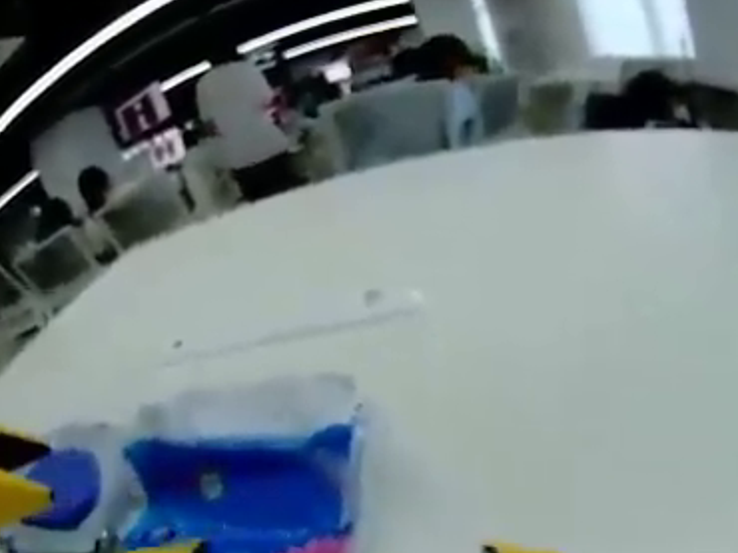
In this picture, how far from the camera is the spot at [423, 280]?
That's 366 millimetres.
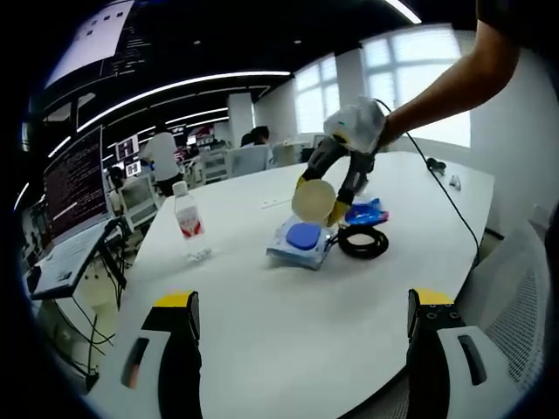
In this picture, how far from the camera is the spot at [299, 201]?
That's 296 millimetres.
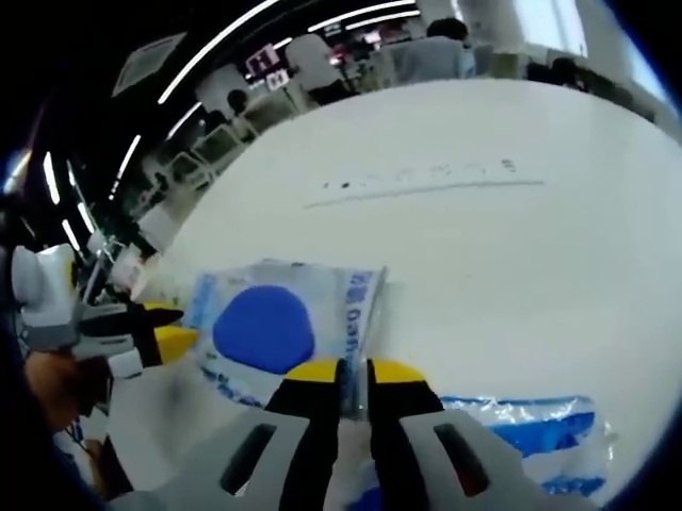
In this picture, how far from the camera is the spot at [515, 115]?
That's 260 millimetres.
